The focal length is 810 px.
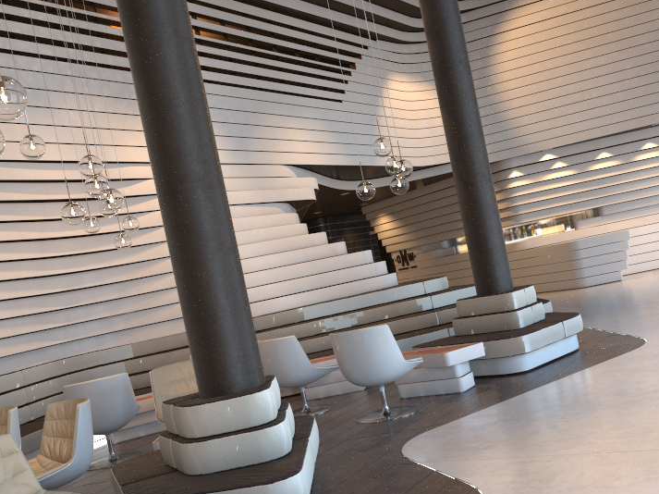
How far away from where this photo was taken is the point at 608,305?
37.8ft

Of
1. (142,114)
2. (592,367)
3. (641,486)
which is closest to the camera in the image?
(641,486)

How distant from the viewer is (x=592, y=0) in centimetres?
1530

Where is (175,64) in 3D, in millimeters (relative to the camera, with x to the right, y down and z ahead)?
(-819, -964, 4387)

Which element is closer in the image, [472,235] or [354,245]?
[472,235]

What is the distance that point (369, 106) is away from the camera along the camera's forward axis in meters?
14.3

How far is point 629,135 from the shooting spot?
15.7 meters

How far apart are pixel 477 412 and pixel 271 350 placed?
2.13 m

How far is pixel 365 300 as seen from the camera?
9930 millimetres

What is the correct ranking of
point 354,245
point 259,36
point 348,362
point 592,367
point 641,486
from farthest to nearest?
1. point 354,245
2. point 259,36
3. point 592,367
4. point 348,362
5. point 641,486

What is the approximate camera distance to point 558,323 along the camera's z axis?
7716mm

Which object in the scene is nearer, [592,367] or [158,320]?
[592,367]

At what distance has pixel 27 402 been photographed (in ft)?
26.6

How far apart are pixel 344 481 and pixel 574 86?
1233 cm

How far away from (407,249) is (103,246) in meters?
11.6

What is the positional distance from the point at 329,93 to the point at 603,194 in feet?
20.9

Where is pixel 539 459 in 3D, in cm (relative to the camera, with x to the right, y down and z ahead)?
(116, 117, 444)

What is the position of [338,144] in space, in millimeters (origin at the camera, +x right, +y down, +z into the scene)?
(144, -1617, 13142)

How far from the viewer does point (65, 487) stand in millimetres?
6303

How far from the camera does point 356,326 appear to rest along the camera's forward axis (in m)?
9.69

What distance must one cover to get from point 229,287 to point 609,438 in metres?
2.31

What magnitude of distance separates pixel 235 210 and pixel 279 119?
1.96 m

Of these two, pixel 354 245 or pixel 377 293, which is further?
pixel 354 245
